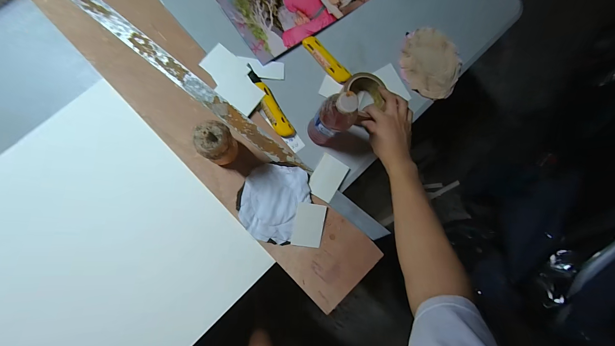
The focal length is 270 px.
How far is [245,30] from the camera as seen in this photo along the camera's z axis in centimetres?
58.8

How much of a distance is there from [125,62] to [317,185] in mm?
451

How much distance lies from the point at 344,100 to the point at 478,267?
37.36 inches

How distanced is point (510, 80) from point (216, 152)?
171.3 cm

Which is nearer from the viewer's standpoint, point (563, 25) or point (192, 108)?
point (192, 108)

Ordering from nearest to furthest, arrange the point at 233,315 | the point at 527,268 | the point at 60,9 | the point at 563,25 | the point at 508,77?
the point at 60,9
the point at 527,268
the point at 233,315
the point at 563,25
the point at 508,77

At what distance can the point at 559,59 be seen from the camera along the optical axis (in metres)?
1.30

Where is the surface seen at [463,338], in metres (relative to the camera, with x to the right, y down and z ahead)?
(0.160, 0.170, 0.280)

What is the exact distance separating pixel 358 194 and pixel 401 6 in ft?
2.88

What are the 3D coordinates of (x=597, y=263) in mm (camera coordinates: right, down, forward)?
(656, 204, 617)

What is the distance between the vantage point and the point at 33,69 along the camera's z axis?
0.58 metres

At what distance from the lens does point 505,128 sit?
149.1 centimetres

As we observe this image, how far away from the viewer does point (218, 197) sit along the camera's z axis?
21.70 inches

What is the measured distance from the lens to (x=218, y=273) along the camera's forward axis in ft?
2.92

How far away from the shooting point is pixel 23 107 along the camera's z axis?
598 millimetres

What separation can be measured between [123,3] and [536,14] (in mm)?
1794

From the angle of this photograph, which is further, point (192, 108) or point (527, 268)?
point (527, 268)

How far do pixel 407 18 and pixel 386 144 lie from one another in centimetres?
36.6

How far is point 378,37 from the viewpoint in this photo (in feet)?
2.11

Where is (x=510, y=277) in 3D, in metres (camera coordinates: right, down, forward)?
(0.643, 0.330, 0.865)

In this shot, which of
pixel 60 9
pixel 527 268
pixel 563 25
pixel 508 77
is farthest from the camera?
pixel 508 77

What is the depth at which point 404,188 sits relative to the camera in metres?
0.47

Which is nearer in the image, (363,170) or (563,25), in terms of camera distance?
(363,170)
